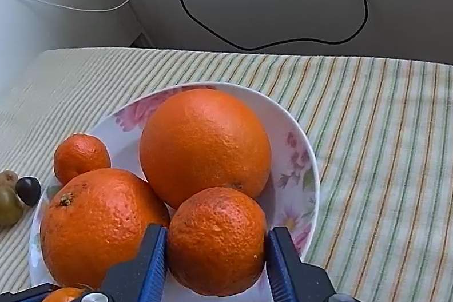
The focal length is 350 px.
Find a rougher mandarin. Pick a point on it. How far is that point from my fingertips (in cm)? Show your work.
Where the fingertips would meet: pixel (215, 244), depth ~ 12.9 cm
Rougher mandarin: pixel (216, 240), depth ~ 10.4 cm
Forward = object depth - fingertip depth = 10.4 - 12.9 = -2.5 cm
Right of the fingertips ~ 0.0 cm
Down from the fingertips ~ -0.8 cm
Straight-line distance = sqrt(forward**2 + right**2 + down**2) = sqrt((-2.5)**2 + 0.0**2 + (-0.8)**2) = 2.6 cm
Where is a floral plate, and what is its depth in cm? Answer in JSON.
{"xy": [302, 151], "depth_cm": 16.6}
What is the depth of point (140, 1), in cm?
58.4
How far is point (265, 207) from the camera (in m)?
0.173
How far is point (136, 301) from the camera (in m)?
0.079
